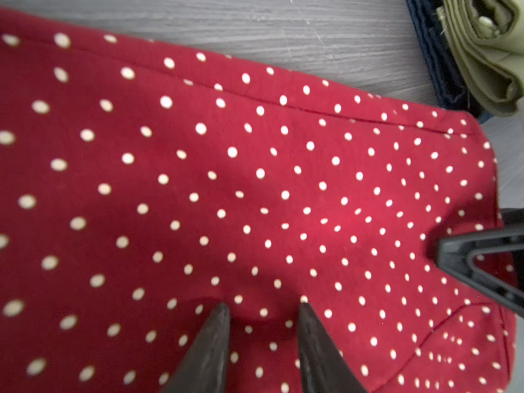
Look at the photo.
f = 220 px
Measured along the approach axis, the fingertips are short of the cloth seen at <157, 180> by 2.0 cm.
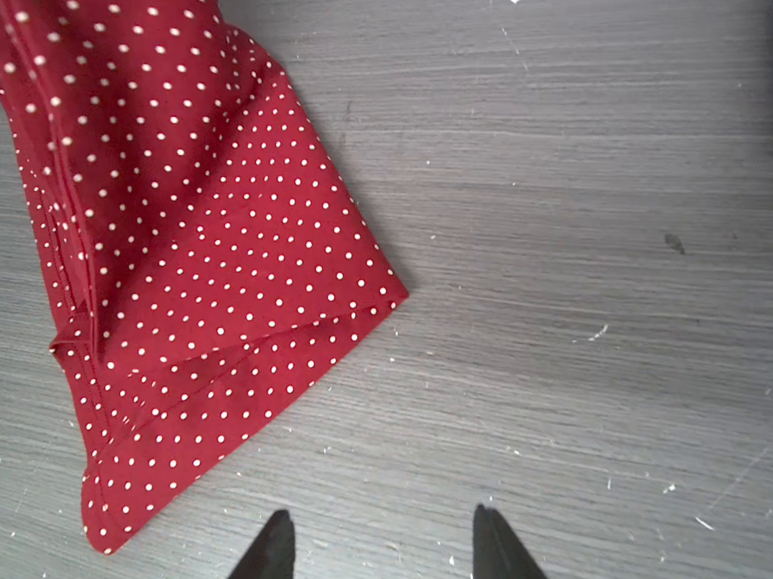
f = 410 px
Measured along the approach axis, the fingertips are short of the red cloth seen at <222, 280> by 17.3 cm.
